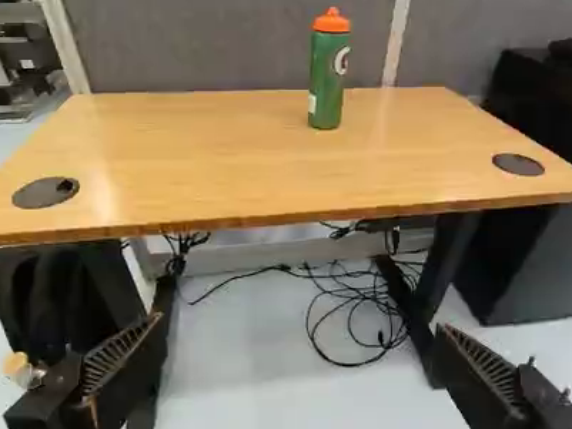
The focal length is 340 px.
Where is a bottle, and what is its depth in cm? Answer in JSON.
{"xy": [330, 80], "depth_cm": 66.9}
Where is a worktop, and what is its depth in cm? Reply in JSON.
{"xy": [243, 167], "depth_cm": 59.1}
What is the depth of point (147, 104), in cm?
82.0
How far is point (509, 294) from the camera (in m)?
1.03
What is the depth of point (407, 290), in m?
1.22
